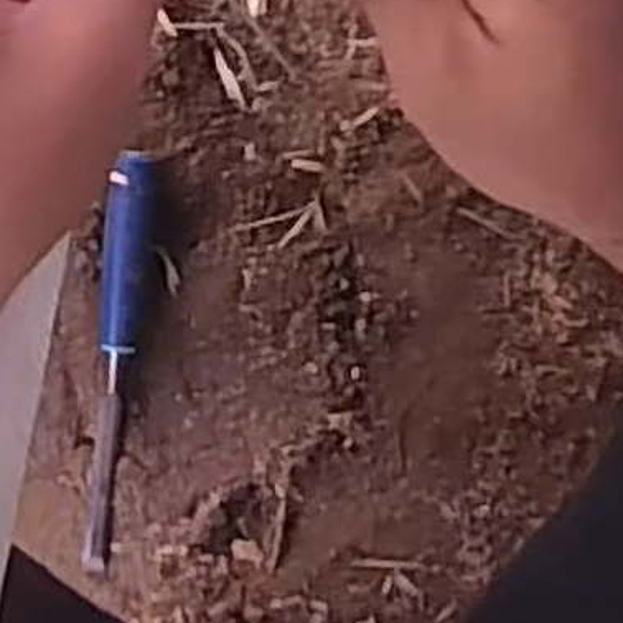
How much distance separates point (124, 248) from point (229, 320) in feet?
0.270

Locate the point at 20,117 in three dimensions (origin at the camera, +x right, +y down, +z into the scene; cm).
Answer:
(-5.5, -3.6, 23.8)

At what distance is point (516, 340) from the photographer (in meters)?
0.776

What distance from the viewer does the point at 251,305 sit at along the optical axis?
743 mm

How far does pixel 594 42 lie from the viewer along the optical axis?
274 millimetres

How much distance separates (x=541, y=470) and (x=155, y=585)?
239 millimetres

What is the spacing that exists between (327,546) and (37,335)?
47.6 centimetres

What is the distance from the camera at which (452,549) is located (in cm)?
78.3

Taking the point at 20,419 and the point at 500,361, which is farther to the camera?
the point at 500,361

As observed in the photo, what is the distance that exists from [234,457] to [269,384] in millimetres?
46

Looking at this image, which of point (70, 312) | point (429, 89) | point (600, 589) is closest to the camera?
point (429, 89)

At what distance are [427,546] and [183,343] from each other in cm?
18.7

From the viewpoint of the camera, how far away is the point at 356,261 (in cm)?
75.1

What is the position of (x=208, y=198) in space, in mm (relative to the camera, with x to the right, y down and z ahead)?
(-59, -64, 731)

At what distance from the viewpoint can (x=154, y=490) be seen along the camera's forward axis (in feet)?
2.414

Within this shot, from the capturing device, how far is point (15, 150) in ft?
0.785

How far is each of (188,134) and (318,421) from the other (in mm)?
180

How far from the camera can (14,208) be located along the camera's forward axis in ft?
0.806

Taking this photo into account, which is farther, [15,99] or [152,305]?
[152,305]

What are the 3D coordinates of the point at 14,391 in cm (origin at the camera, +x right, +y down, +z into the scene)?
(-7.4, 2.0, 31.9)

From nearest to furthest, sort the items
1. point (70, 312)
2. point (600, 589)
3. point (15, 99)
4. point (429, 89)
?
point (15, 99) < point (429, 89) < point (600, 589) < point (70, 312)

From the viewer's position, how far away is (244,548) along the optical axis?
29.46 inches

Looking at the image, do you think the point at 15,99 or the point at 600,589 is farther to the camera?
the point at 600,589
